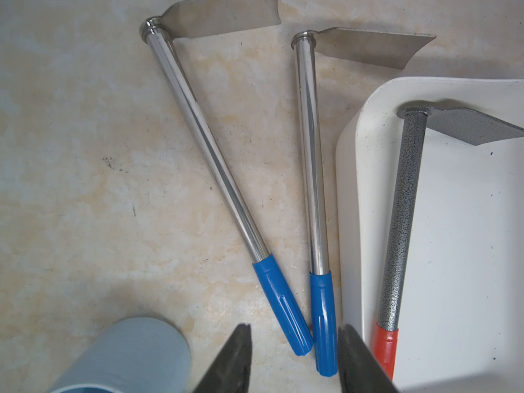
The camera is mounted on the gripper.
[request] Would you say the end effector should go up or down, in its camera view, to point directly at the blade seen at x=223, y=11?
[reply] Up
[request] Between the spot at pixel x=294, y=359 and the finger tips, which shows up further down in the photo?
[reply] The spot at pixel x=294, y=359
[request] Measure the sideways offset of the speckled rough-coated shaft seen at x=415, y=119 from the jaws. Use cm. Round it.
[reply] 13 centimetres to the right
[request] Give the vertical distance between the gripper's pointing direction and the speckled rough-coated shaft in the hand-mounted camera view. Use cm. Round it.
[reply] 5 centimetres up
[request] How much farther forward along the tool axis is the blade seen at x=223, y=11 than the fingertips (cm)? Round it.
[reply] 21 centimetres
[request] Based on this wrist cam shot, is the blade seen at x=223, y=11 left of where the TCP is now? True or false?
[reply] True
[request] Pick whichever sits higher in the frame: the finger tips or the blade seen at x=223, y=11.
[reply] The blade seen at x=223, y=11
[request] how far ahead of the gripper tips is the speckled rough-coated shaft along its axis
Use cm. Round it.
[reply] 17 centimetres
